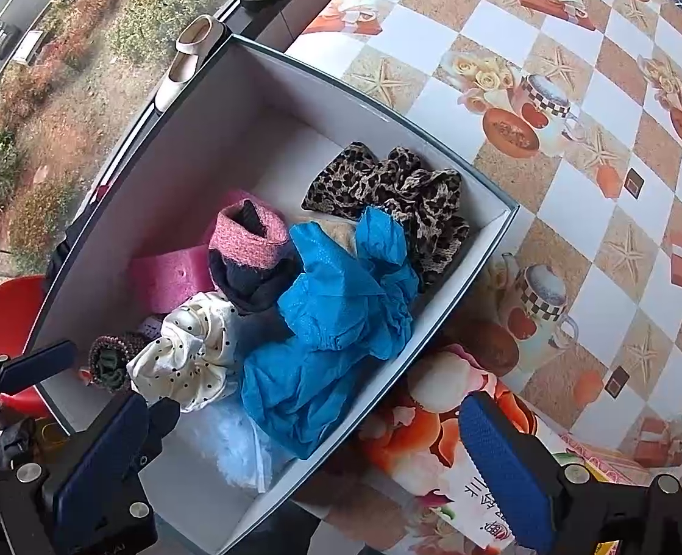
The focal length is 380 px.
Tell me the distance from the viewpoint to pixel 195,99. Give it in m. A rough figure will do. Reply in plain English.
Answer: I'd estimate 0.21 m.
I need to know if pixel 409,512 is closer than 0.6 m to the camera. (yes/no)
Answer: Yes.
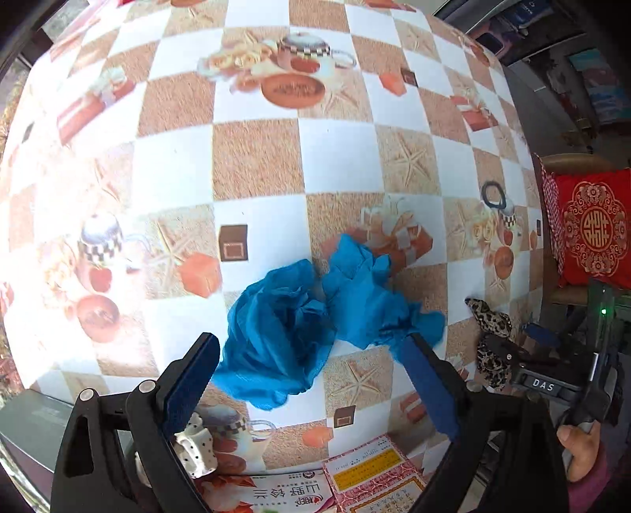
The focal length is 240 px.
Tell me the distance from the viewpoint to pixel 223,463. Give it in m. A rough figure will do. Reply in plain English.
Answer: I'd estimate 0.19 m.
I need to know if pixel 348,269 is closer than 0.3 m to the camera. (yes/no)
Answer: Yes.
